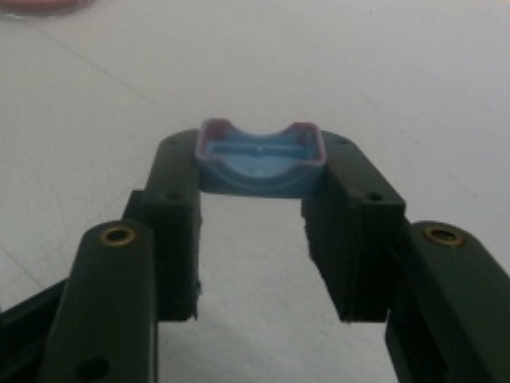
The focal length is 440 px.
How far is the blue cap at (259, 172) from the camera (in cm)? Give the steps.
Physical size ≈ 1.2 cm
Opposite edges: (259, 195), (261, 134)
Apparent size = √((261 - 259)² + (195 - 134)²) = 61 px
Distance = focal length × physical size / apparent size = 440 × 1.2 / 61 = 8.7 cm
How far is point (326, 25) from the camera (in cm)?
28.4
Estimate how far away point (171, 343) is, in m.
0.13
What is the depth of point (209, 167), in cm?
7.7
